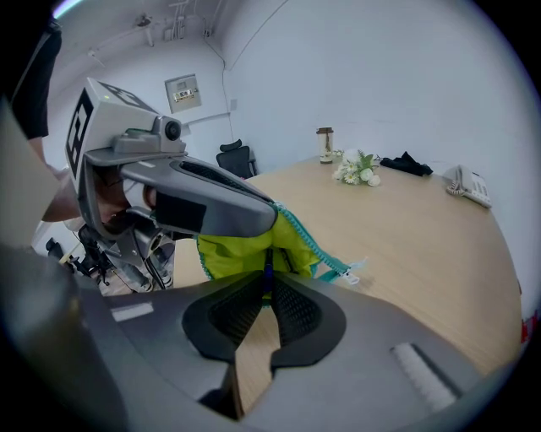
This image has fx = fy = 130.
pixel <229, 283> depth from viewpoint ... 80 millimetres.
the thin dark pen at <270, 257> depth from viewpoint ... 119 millimetres.
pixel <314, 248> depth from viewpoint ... 97 millimetres.
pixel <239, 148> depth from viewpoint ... 1699 millimetres.
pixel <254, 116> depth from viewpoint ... 1325 millimetres.
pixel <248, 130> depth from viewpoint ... 1567 millimetres.
